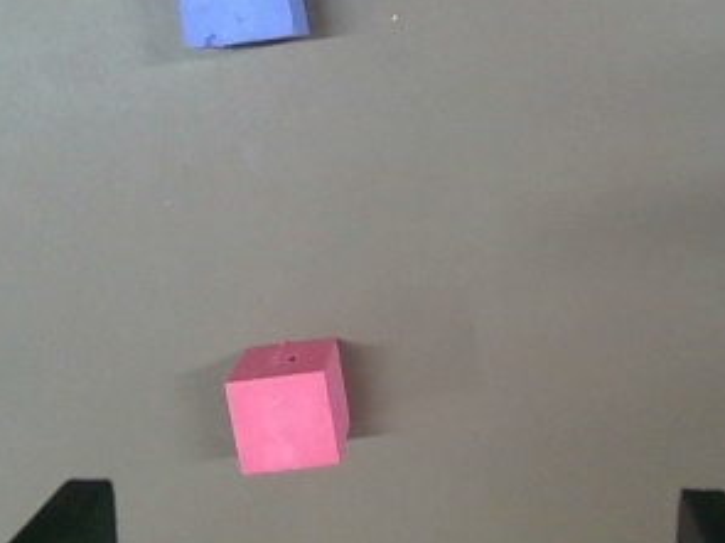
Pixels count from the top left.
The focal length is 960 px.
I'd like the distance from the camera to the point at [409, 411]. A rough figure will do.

roughly 0.64 meters

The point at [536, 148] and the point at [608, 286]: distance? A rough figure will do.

roughly 0.10 meters

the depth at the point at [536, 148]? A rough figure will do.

roughly 0.59 meters

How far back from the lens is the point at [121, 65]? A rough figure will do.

roughly 0.60 meters

